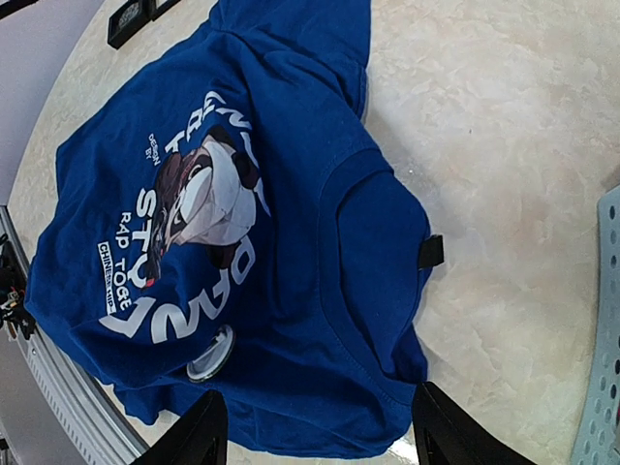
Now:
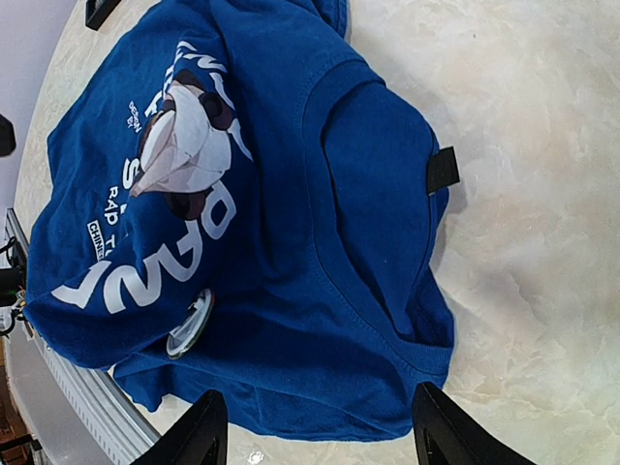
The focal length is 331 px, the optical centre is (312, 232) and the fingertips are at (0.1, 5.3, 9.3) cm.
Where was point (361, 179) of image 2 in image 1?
[366, 248]
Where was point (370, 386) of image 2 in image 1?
[356, 412]
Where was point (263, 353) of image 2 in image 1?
[268, 380]
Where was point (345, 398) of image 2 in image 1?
[334, 421]
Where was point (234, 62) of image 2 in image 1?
[260, 122]
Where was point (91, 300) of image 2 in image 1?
[139, 331]
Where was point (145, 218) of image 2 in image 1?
[190, 267]
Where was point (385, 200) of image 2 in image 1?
[382, 267]
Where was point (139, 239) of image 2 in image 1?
[185, 284]
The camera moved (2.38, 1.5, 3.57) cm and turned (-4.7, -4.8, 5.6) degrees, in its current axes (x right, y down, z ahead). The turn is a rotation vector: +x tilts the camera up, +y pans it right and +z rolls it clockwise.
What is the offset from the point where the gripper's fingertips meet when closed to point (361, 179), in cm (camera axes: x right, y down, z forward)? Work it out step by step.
Same point in image 1: (366, 248)
Lens distortion: small
With the camera's turn undone = (366, 248) rotated by (4.7, 4.8, -5.6) degrees = (395, 214)
Parallax in y = 214 − 179 = 35 px
Pixels from centre = 214 − 232 = -18 px
Depth = (focal length × move down − pixels from centre × move ahead) / parallax = (331 × 1.5 − (-18) × 3.57) / 35 = (496.5 − (-64.26)) / 35 = 560.76 / 35 = 16.0 cm
Right of the camera = (x − centre x) × depth / focal length = (361 − 312) × 16.0 / 331 = 2.4 cm
Down from the camera = (y − centre y) × depth / focal length = (179 − 232) × 16.0 / 331 = -2.6 cm
Offset = (right, down, depth) − fingertips = (2.4, -2.6, 16.0) − (0.1, 5.3, 9.3) = (2.3, -7.9, 6.7) cm
If I closed now, would that point be between the fingertips? no
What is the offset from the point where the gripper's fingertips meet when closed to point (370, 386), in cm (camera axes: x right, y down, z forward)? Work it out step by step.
Same point in image 1: (356, 412)
Lens distortion: too large to triangulate
Depth by eye ≈ 15.2 cm
Right of the camera ≈ 2.9 cm
Down from the camera ≈ 7.7 cm
Offset = (right, down, depth) − fingertips = (2.9, 7.7, 15.2) − (0.1, 5.3, 9.3) = (2.8, 2.4, 5.9) cm
If I closed now, would that point be between the fingertips? no
